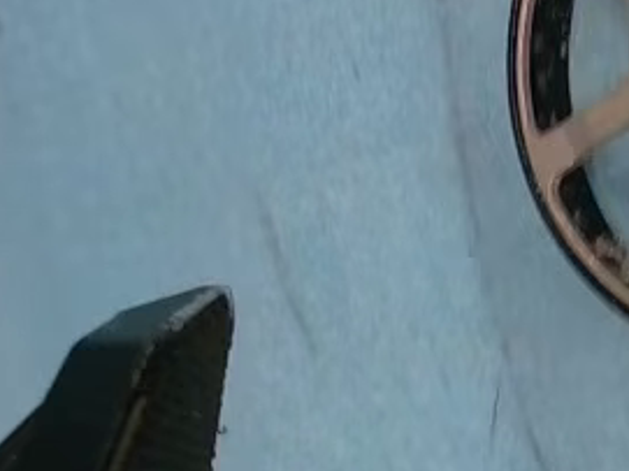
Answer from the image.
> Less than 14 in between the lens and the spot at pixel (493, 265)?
yes
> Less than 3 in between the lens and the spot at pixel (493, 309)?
no
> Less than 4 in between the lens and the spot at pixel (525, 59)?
no
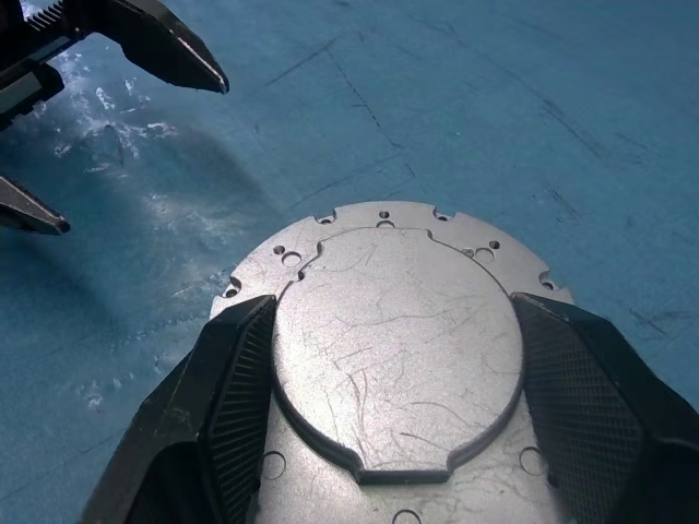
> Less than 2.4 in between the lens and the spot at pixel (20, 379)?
no
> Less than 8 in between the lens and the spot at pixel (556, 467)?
yes
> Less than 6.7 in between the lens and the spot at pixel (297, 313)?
yes
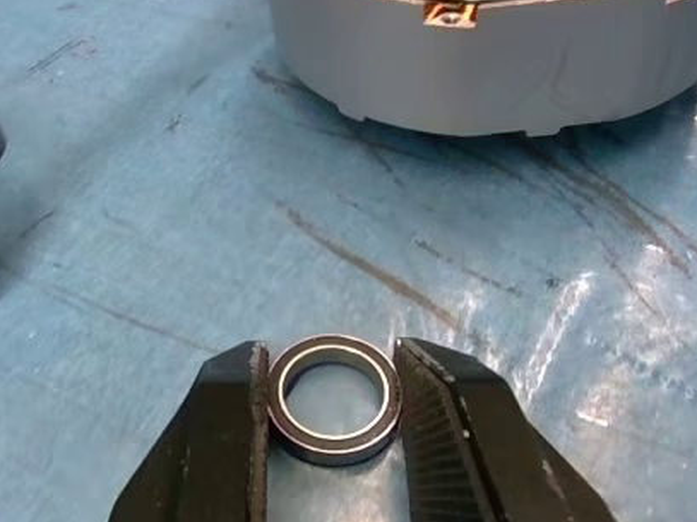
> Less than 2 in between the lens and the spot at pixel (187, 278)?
no
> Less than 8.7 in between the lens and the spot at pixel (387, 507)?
yes
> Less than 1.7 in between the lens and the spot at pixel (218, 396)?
no
